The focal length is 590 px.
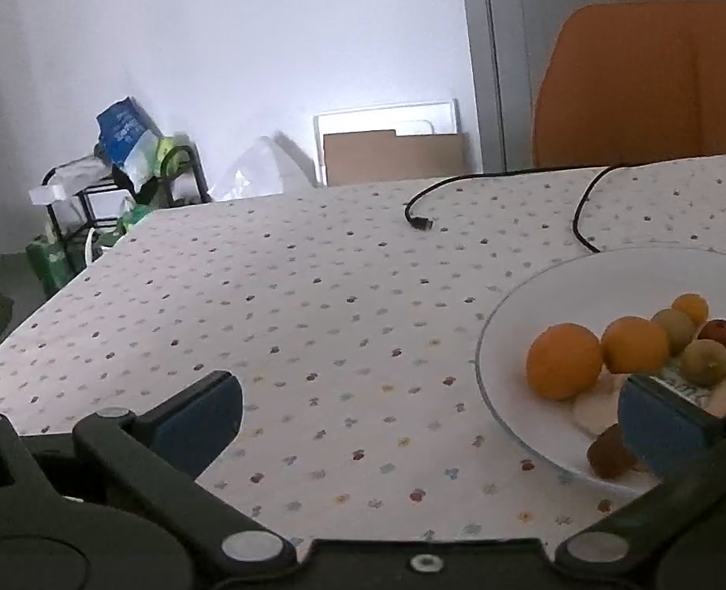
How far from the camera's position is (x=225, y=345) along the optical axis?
1.392 ft

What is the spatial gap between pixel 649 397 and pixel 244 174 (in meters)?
1.753

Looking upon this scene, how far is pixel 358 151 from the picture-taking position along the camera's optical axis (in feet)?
5.886

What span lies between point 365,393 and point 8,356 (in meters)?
0.340

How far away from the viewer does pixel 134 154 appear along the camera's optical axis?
6.058 ft

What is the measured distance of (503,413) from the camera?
264mm

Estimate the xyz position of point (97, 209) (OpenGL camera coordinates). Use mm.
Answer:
(-1081, 321, -2198)

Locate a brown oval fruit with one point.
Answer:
(608,453)

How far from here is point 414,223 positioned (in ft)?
1.747

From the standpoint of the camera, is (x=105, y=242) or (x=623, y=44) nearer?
(x=623, y=44)

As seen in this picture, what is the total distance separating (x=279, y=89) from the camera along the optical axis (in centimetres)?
182.3

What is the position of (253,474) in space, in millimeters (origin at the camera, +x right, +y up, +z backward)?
(-61, -98, -309)

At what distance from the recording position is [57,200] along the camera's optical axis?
1.996 m

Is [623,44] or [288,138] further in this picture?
[288,138]

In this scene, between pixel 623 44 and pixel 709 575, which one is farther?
pixel 623 44

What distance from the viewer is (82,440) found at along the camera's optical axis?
8.1cm

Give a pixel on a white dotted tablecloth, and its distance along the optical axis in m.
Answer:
(330, 314), 0.432 m

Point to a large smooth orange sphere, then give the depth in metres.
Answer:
(563, 361), 0.283 metres

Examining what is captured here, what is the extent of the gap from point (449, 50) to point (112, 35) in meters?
1.211

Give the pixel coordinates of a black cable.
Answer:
[493, 173]

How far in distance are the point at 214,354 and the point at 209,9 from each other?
167.7 centimetres

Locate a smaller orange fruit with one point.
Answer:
(634, 344)
